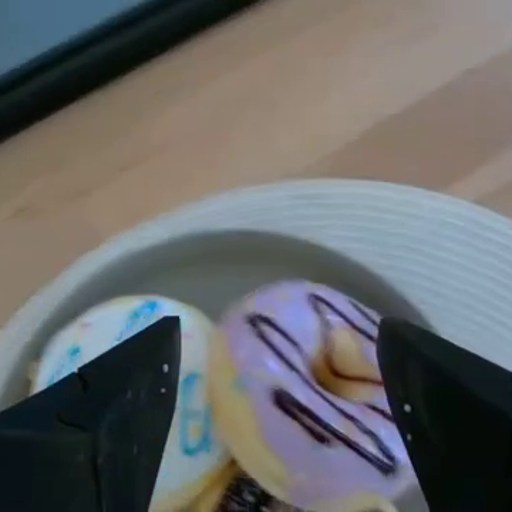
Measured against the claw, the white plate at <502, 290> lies right.
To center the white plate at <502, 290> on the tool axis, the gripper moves 0.106 m to the right and 0.026 m down.
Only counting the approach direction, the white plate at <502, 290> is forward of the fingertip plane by 0.090 m.
